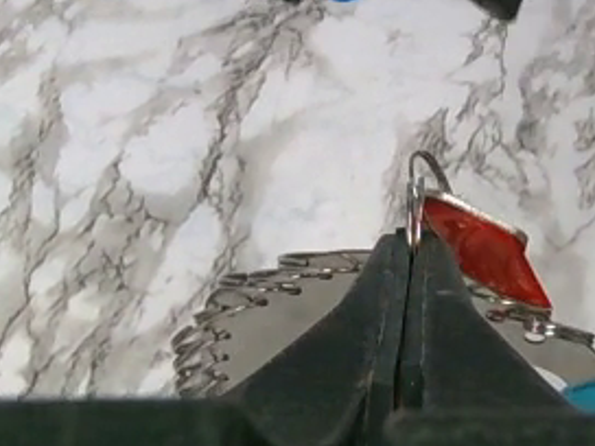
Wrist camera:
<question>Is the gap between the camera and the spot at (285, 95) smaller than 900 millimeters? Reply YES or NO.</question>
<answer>YES</answer>
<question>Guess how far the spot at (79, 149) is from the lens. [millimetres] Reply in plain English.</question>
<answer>That's 481 millimeters.</answer>
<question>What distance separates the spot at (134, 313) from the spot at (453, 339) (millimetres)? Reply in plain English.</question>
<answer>The distance is about 337 millimeters.</answer>
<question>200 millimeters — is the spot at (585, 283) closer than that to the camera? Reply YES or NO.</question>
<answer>NO</answer>
